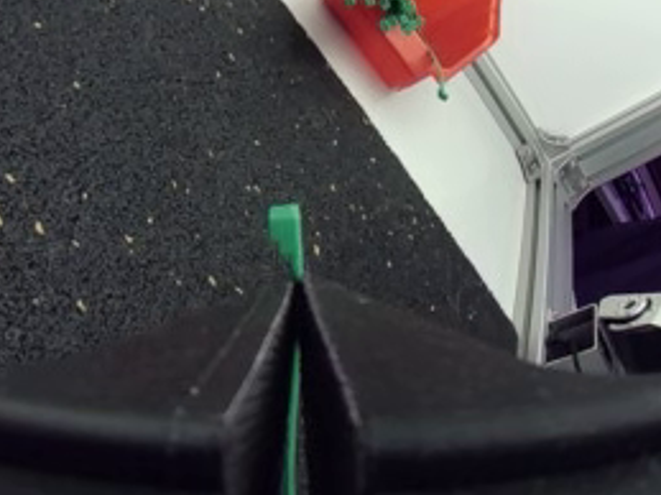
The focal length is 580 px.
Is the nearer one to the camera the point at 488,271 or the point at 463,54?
the point at 463,54

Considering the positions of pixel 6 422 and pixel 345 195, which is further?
pixel 345 195

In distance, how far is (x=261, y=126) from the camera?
1.223 feet

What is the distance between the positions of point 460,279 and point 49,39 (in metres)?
0.391

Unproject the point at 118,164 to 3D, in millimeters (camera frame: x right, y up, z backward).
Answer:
(-106, 39, -275)

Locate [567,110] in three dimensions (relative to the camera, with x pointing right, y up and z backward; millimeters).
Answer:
(365, 195, -816)

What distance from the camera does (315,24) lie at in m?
0.500

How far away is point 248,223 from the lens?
0.336 metres

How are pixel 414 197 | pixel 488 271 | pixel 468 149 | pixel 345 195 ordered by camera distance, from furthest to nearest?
pixel 468 149 → pixel 488 271 → pixel 414 197 → pixel 345 195

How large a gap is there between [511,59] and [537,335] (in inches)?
17.21

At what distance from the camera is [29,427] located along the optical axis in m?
0.037

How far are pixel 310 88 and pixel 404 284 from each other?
0.168m

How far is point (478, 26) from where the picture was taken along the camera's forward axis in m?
0.557

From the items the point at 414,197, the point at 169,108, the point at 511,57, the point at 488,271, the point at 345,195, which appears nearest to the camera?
the point at 169,108

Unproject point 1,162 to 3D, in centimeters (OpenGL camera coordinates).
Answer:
(-14.4, 3.2, -22.3)

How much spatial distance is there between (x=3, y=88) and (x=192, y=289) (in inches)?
5.36

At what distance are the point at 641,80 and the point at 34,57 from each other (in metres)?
0.802

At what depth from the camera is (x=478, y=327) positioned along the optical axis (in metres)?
0.515

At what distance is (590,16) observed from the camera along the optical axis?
2.350 ft

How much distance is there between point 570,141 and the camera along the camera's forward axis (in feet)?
2.699

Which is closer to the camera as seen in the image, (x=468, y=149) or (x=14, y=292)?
(x=14, y=292)

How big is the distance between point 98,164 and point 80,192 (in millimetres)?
20

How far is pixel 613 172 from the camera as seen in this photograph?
0.811 meters
